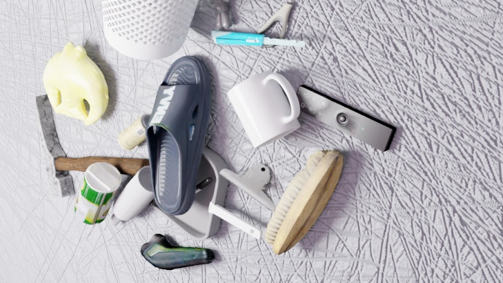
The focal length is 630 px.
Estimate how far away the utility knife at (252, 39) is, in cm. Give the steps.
Opposite edges: (211, 37), (306, 43)
Actual size parallel to the image plane: about 13.8 cm
Apparent size = sqrt((306 - 211)^2 + (43 - 37)^2) = 95 px
Depth = focal length * actual size / apparent size = 630 * 13.8 / 95 = 91.5 cm
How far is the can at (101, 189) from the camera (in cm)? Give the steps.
Opposite edges: (110, 164), (83, 222)
Actual size parallel to the image plane: about 12.0 cm
Apparent size = sqrt((110 - 83)^2 + (222 - 164)^2) = 64 px
Depth = focal length * actual size / apparent size = 630 * 12.0 / 64 = 118.1 cm
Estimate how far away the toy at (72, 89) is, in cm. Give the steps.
Opposite edges: (52, 57), (100, 119)
Actual size parallel to the image plane: about 15.1 cm
Apparent size = sqrt((100 - 52)^2 + (119 - 57)^2) = 78 px
Depth = focal length * actual size / apparent size = 630 * 15.1 / 78 = 122.0 cm
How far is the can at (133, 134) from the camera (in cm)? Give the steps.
Opposite edges: (117, 141), (150, 115)
Actual size parallel to the image plane: about 7.6 cm
Apparent size = sqrt((150 - 117)^2 + (141 - 115)^2) = 42 px
Depth = focal length * actual size / apparent size = 630 * 7.6 / 42 = 114.0 cm
